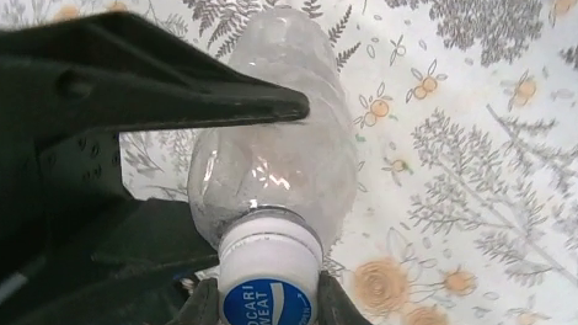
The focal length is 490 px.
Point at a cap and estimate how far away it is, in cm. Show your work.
Position in the image: (269, 254)
Edges: (219, 276), (317, 280)
Size in the image = √((317 − 219)² + (280 − 276)²) = 98 px
Physical size ≈ 2.7 cm
Depth = focal length × physical size ÷ size in the image = 490 × 2.7 ÷ 98 = 13.5 cm
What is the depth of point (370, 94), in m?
0.345
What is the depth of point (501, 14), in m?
0.313
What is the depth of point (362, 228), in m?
0.352
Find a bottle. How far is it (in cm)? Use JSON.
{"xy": [272, 186], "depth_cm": 15.2}
